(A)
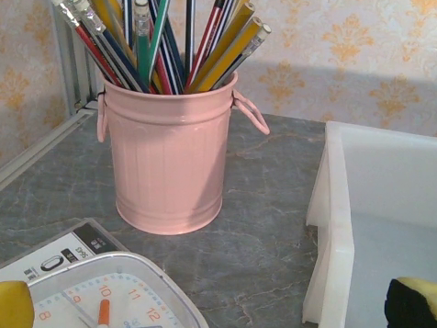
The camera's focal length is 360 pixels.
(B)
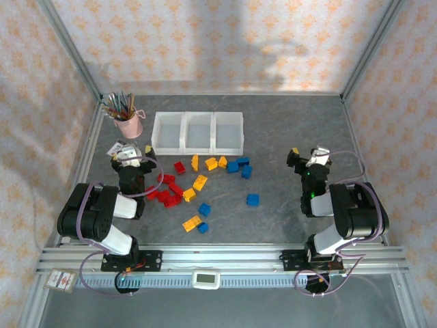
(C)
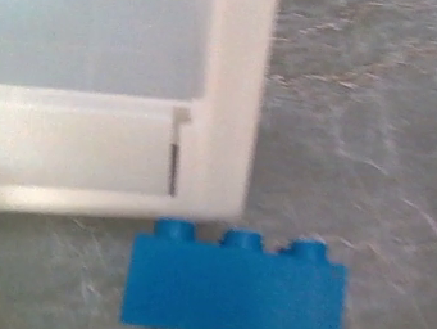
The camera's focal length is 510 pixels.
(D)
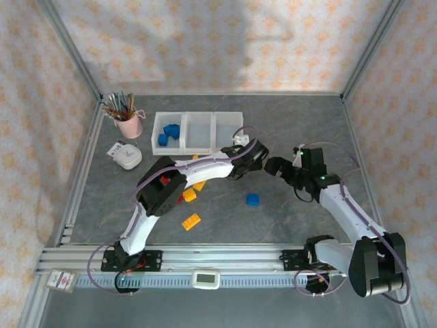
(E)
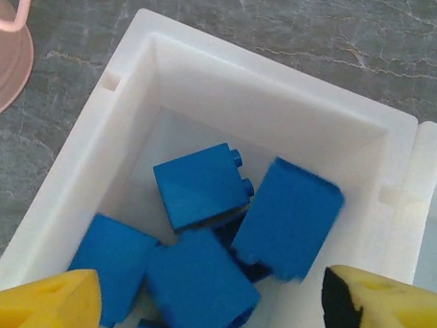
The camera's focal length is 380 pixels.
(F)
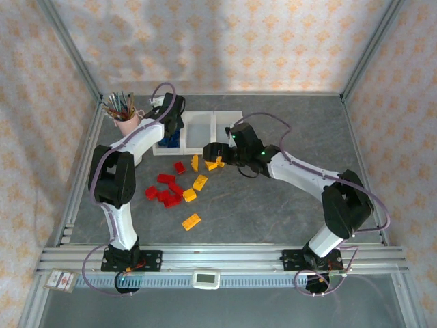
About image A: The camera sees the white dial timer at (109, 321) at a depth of 176 millimetres.
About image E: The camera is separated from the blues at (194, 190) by 178 millimetres.
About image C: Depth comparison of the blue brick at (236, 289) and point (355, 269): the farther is point (355, 269).
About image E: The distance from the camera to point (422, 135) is 146 millimetres.
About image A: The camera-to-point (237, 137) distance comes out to 418 millimetres.
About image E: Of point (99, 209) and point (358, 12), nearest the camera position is point (99, 209).
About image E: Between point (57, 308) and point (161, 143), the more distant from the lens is point (161, 143).
